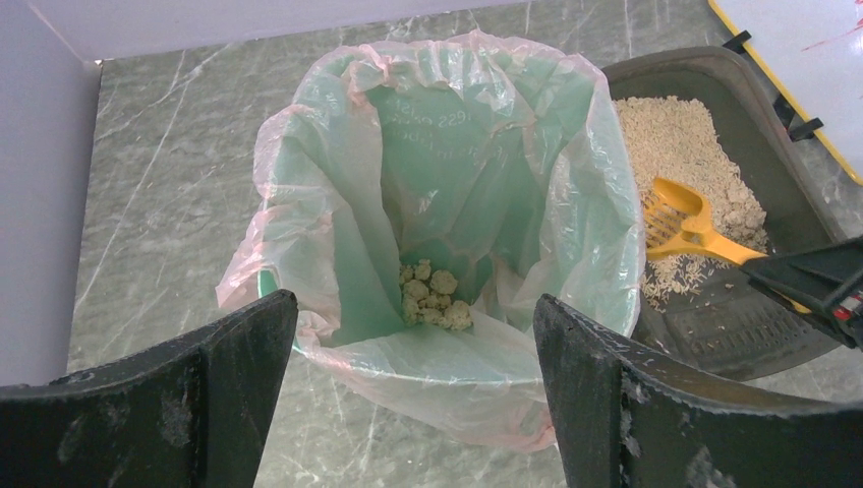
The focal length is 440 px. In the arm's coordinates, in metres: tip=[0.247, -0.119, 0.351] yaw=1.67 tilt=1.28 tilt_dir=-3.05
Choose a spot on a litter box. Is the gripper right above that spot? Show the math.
Litter box: at (729, 332)
Going straight down, the gripper lands at: (414, 352)
Error right in the image ≈ 0.300 m
Error up in the image ≈ 0.045 m
Image right, in the arm's axes = (cos(yaw), sin(yaw)) = (cos(1.67), sin(1.67)) = (-0.099, 0.995)
Image up, in the arm's axes = (-sin(yaw), cos(yaw)) = (-0.995, -0.099)
Move = error right × image right + error up × image up = 0.300 × (-0.099, 0.995) + 0.045 × (-0.995, -0.099) = (-0.074, 0.294) m
Goal = tip + move = (0.247, -0.119) + (-0.074, 0.294) = (0.173, 0.175) m
Distance to move = √((-0.074)² + 0.294²) = 0.303 m
Lined up (within 0.02 m)? 0.303 ≥ 0.02, so no
